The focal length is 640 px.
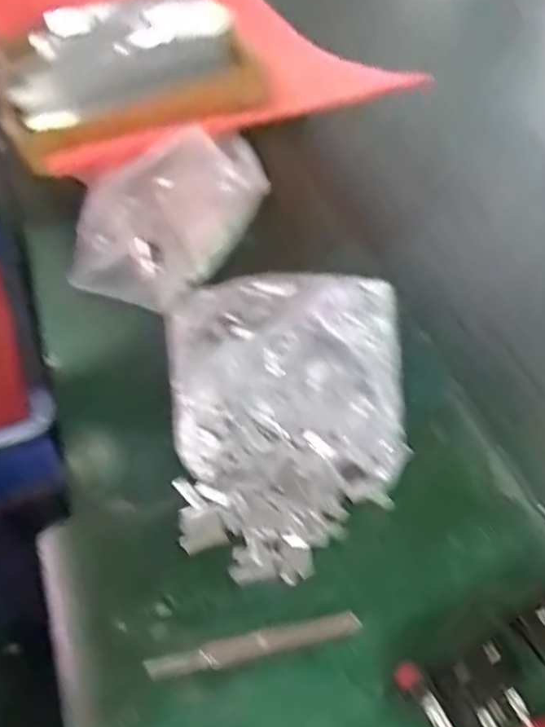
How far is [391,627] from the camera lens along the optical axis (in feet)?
1.155

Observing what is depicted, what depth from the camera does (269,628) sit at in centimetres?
35.2

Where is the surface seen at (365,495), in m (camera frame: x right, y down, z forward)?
(0.060, 0.086, 0.408)

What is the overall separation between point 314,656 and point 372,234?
65.0 cm

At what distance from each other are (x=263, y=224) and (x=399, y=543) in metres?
0.493

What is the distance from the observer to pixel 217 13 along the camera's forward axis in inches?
27.75

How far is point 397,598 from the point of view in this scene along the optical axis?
36.4cm

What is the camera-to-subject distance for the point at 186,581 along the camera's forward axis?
1.247ft

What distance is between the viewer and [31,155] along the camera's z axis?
51.9 cm

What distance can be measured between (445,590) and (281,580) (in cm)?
9.7

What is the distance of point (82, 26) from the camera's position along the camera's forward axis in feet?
2.478

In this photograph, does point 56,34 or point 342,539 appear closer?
point 342,539

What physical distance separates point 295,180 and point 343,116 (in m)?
0.084

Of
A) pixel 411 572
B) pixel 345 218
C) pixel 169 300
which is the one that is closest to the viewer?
pixel 411 572

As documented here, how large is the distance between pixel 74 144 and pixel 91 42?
272 millimetres

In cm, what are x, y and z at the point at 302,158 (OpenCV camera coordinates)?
(3.4, -22.5, 73.4)

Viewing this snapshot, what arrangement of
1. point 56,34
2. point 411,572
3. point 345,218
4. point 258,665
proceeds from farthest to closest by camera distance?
point 345,218, point 56,34, point 411,572, point 258,665

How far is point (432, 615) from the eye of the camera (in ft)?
1.167

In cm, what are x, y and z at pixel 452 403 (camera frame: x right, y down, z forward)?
(12.9, 2.9, 45.6)

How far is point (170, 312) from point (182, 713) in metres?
0.297

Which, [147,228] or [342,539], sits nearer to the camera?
[342,539]

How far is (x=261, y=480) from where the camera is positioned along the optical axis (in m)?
0.419

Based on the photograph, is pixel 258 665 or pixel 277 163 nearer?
pixel 258 665
